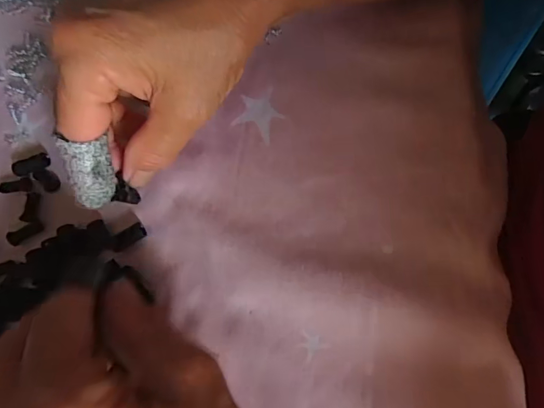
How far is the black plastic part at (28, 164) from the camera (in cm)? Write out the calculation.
Opposite edges: (12, 171), (50, 158)
Real span ~ 2.4 cm
Span in pixels = sqrt((50 - 12)**2 + (171 - 158)**2) = 40 px
Focal length ~ 410 px
Depth = focal length * real span / span in pixels = 410 * 2.4 / 40 = 24.6 cm
